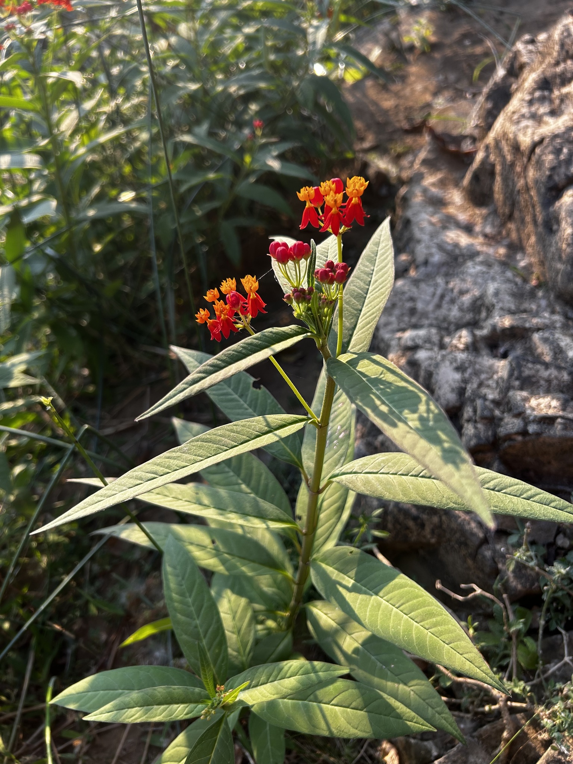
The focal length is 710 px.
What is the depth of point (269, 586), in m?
0.416
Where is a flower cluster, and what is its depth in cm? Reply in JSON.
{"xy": [309, 283], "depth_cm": 29.7}
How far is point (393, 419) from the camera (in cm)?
26.5
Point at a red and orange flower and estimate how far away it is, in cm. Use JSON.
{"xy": [333, 204], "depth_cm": 30.4}
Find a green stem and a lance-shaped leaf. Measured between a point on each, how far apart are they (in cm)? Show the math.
Green stem: at (312, 496), depth ≈ 36.6 cm
Lance-shaped leaf: at (185, 460), depth ≈ 28.8 cm
Gap across the image ≈ 6.0 cm
Depth gap = 36.6 − 28.8 = 7.8 cm
Distance = √(gap across the image² + depth gap²) = √(6.0² + 7.8²) = 9.8 cm
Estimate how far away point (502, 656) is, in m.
0.398
